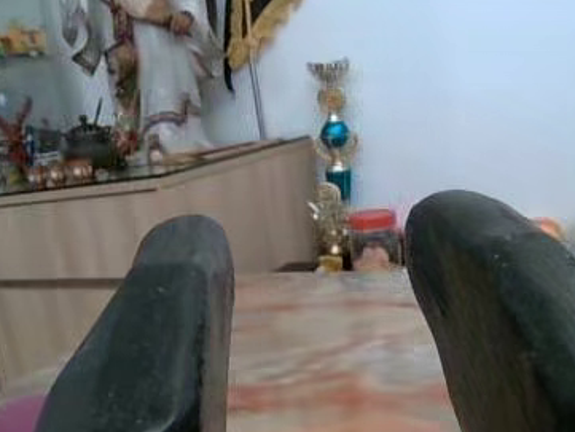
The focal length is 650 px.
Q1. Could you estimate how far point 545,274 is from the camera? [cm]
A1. About 7 centimeters from the camera.

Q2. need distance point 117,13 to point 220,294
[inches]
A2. Roughly 56 inches in a straight line.

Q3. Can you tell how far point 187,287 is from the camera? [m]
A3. Point 187,287 sits about 0.07 meters away.

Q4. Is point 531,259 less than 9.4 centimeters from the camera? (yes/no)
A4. Yes

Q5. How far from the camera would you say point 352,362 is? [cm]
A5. The camera is 59 centimeters from point 352,362.

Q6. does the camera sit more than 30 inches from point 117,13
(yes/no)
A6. Yes

